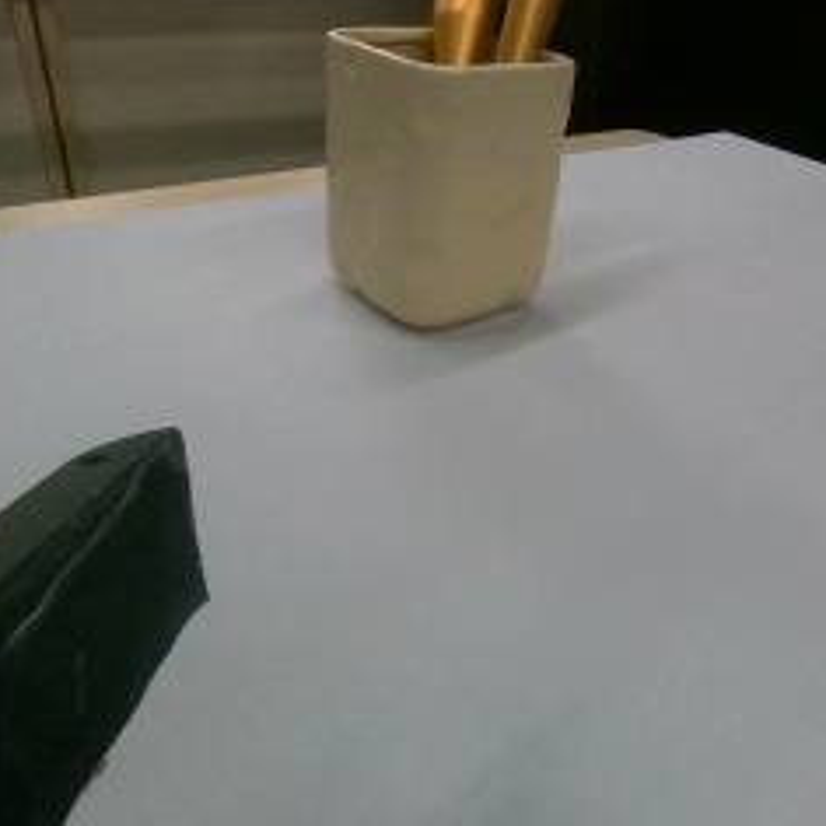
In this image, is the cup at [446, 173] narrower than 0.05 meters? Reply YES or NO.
NO.
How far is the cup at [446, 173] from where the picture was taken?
About 28.7 centimeters.
